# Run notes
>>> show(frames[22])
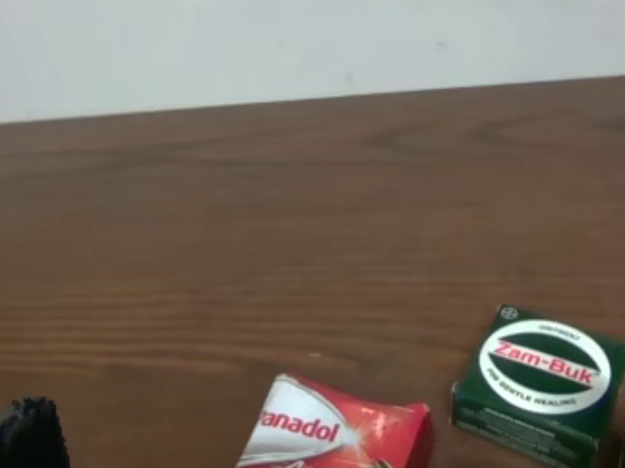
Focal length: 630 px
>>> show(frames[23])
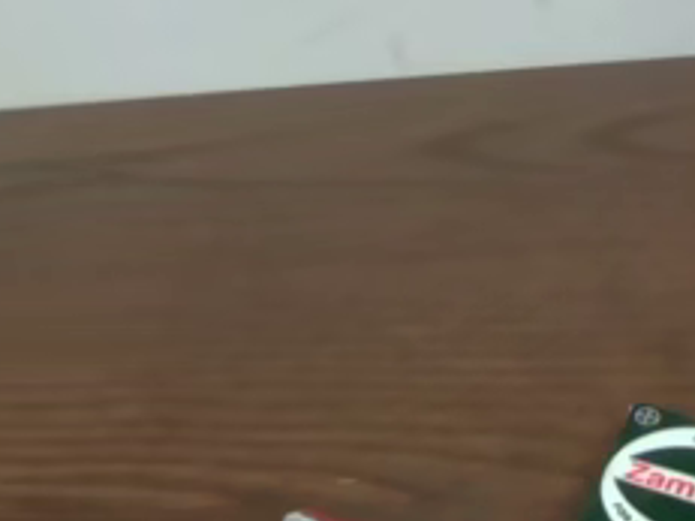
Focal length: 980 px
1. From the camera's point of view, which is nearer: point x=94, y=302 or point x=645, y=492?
point x=645, y=492
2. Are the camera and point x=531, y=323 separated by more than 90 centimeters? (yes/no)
no
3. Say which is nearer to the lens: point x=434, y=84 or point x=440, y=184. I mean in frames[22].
point x=440, y=184
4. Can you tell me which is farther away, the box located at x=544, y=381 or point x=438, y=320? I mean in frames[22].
point x=438, y=320
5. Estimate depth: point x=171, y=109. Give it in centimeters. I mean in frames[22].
about 65.5 centimeters
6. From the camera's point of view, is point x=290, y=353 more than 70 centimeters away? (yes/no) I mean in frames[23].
no
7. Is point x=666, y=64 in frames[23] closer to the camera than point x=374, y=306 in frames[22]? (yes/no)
no
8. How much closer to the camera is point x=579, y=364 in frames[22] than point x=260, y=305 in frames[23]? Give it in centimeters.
15.8 centimeters
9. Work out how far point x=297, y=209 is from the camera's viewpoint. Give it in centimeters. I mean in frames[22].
about 45.7 centimeters
